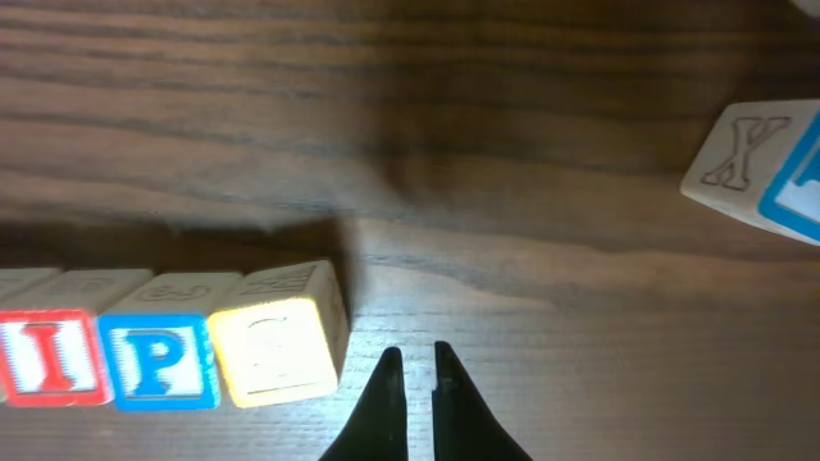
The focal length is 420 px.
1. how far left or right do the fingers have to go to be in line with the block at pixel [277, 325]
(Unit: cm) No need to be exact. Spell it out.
left: three centimetres
